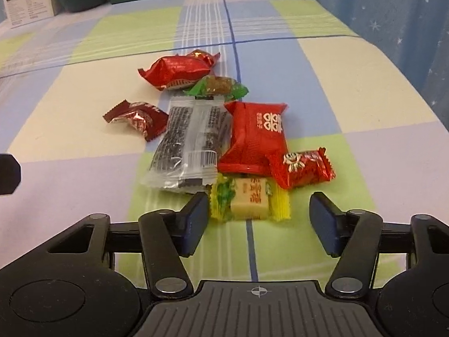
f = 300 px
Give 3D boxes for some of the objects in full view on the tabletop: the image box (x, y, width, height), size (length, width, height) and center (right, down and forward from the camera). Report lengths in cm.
1. red snack packet: [269, 148, 66, 42], [3.7, 1.9, 2.0], [4.6, 0.5, 17.8] cm
2. red snack packet: [217, 101, 71, 75], [5.5, 4.1, 2.2], [2.0, -1.6, 19.7] cm

